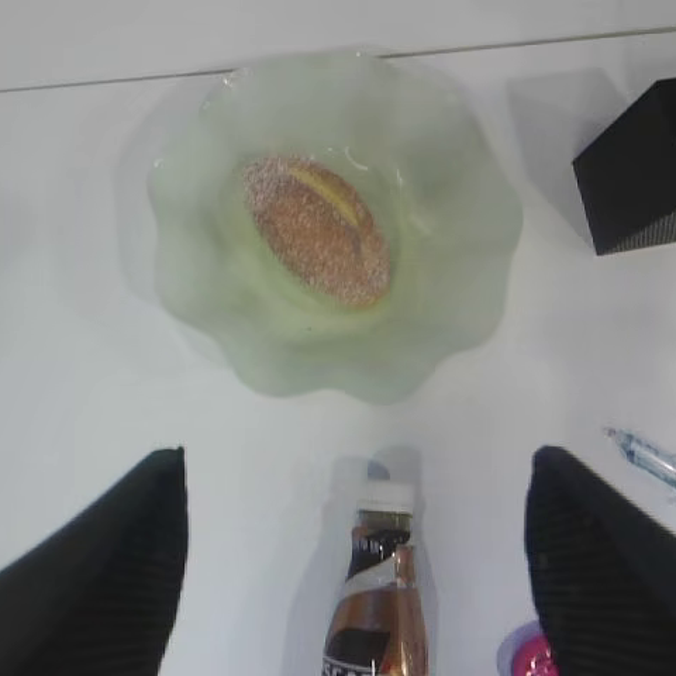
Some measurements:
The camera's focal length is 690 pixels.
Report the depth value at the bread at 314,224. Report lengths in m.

Maybe 0.388 m.

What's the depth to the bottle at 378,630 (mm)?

Somewhere near 365 mm.

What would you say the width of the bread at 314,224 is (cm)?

Around 6.0 cm across.

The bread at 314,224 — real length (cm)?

I'd put the bread at 314,224 at 10.6 cm.

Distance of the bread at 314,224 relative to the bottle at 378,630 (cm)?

I'd say 22.0 cm.

